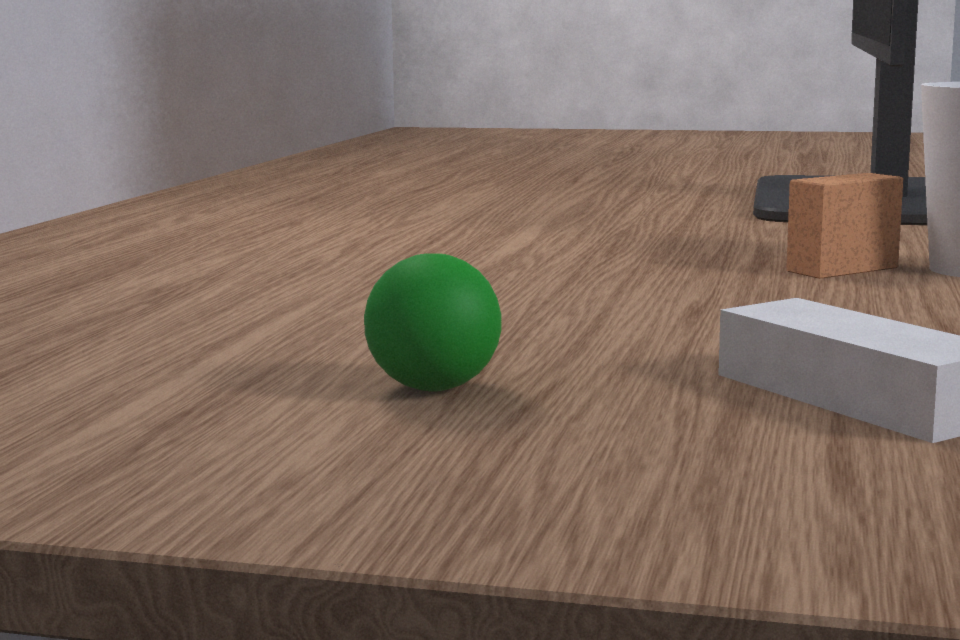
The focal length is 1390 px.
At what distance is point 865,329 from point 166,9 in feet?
2.811

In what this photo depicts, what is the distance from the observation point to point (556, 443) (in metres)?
0.503

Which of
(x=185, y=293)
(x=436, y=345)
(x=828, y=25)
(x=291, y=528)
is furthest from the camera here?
(x=828, y=25)

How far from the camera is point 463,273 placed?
1.821 feet

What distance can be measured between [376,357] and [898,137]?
0.639 metres

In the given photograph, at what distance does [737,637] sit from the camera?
363 mm

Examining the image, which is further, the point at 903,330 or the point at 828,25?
the point at 828,25

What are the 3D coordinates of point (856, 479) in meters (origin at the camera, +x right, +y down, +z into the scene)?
(0.125, 0.053, 0.461)

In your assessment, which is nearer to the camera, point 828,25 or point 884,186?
point 884,186

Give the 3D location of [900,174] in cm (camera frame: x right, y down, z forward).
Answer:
(32.4, -11.2, 106.9)

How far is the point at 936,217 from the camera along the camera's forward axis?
80.8cm

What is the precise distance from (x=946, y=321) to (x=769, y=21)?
3.700 feet

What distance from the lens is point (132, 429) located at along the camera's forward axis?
0.525 metres

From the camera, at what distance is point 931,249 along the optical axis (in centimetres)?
82.0

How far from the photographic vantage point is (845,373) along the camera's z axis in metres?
0.531

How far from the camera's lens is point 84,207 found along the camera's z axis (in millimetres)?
1112

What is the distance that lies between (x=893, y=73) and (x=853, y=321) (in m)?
0.551
